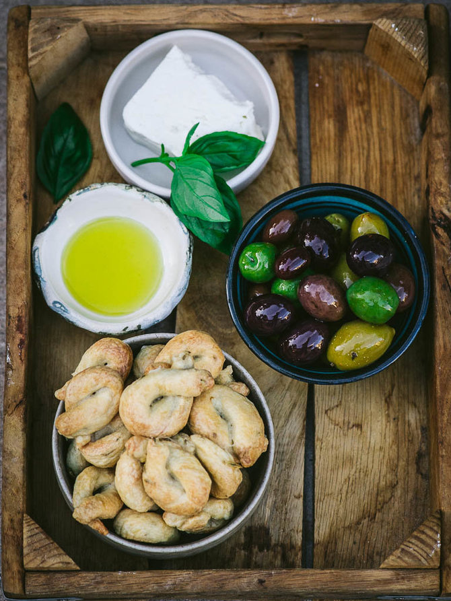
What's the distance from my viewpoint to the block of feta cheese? approximately 21.7 inches
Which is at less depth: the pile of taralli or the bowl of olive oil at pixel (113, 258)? the pile of taralli
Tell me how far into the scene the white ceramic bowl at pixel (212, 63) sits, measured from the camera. approximately 22.7 inches
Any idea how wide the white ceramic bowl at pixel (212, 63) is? approximately 4.0 inches
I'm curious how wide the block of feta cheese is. approximately 2.9 inches
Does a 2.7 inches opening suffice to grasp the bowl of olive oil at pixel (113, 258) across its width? no
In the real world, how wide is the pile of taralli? approximately 3.9 inches
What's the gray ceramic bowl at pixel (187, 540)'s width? approximately 4.6 inches
